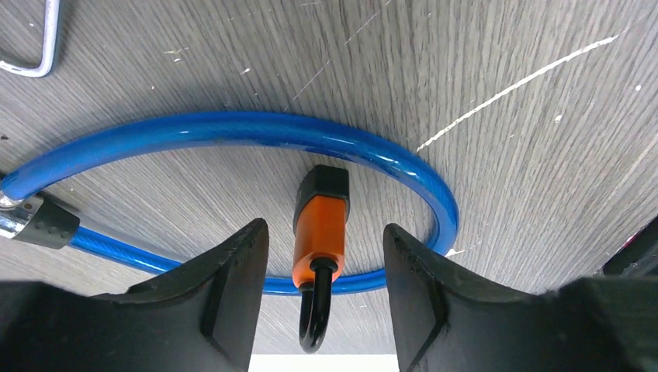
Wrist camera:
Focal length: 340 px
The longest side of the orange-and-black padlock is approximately 3.0 inches.
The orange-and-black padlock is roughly 0.8 inches across.
